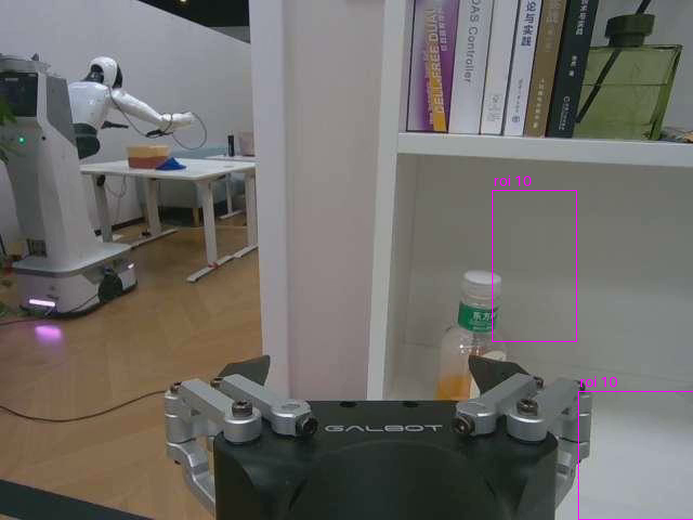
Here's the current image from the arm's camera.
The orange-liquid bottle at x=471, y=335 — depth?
about 45.3 cm
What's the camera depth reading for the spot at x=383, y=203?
about 41.3 cm
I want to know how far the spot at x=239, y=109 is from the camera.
about 489.9 cm
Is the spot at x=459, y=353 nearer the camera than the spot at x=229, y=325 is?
yes
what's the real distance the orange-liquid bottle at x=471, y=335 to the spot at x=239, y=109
about 502.1 cm
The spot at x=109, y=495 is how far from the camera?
about 129.0 cm
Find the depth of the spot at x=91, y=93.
about 239.3 cm
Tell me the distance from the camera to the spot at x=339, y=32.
about 60.9 cm
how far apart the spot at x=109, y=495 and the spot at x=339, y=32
about 143.5 cm
